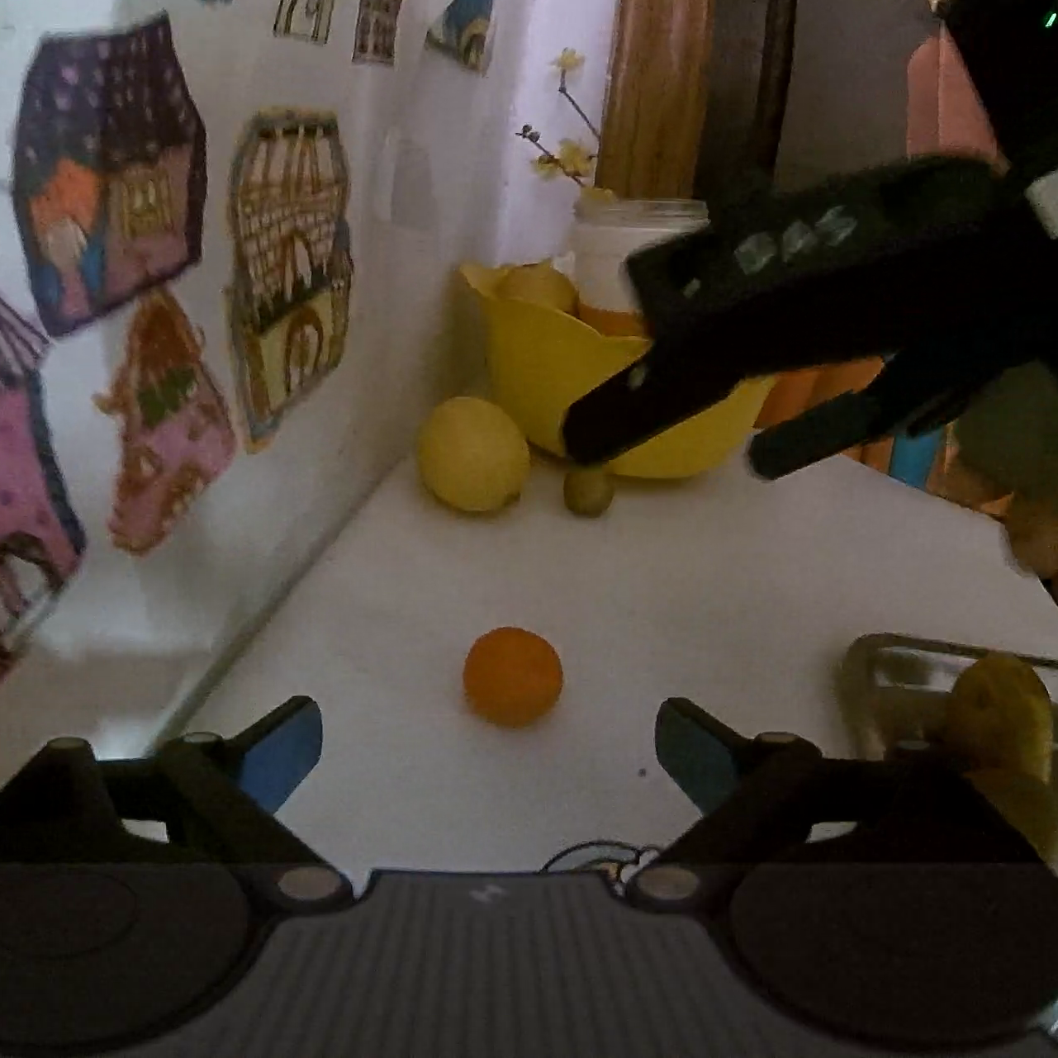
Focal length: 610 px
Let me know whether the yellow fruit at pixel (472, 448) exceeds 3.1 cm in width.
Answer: Yes
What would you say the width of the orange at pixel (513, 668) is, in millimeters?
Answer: Approx. 33 mm
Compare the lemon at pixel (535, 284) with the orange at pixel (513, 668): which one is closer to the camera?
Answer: The orange
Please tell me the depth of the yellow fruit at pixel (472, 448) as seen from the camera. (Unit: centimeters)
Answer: Approx. 28.4 cm
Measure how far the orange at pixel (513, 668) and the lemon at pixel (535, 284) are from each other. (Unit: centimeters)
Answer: Approx. 24.3 cm
